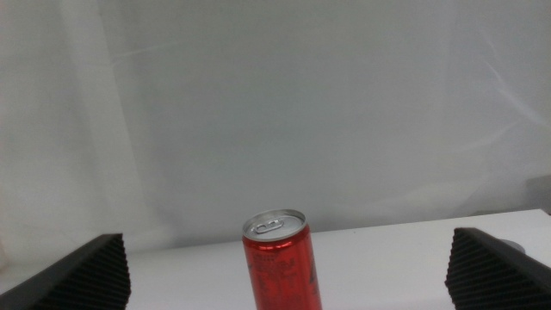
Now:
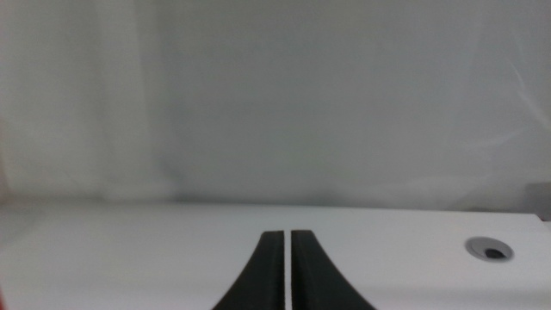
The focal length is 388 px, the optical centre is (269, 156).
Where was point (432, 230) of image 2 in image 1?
[438, 239]
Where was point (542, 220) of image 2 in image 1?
[548, 214]
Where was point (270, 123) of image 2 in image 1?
[259, 153]
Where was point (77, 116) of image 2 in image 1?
[67, 173]
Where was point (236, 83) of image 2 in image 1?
[220, 118]
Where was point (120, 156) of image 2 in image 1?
[114, 207]
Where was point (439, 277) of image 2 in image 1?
hidden
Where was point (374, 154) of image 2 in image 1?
[367, 170]
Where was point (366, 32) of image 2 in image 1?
[338, 52]
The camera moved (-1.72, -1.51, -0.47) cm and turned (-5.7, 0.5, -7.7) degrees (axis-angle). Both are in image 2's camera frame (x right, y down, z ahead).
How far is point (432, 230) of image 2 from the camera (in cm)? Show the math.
In image 1: (438, 239)
Lens distortion: small
Without the rotation = (438, 239) rotated by (5.7, -0.5, 7.7) degrees = (421, 220)
Parallax in x = 421 − 432 = -11 px
Pixels from centre = 421 − 269 = 152 px
Depth = (focal length × move right − pixels from centre × move ahead) ÷ parallax = (388 × (-1.72) − 152 × (-0.47)) ÷ (-11) = (-667.36 − (-71.44)) ÷ (-11) = -595.92 ÷ (-11) = 54.2 cm
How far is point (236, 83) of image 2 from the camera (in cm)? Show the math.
In image 1: (220, 118)
Lens distortion: small
Without the rotation = (220, 118) rotated by (5.7, -0.5, 7.7) degrees = (224, 72)
Parallax in x = 224 − 236 = -12 px
Pixels from centre = 224 − 269 = -45 px
Depth = (focal length × move right − pixels from centre × move ahead) ÷ parallax = (388 × (-1.72) − (-45) × (-0.47)) ÷ (-12) = (-667.36 − 21.15) ÷ (-12) = -688.51 ÷ (-12) = 57.4 cm
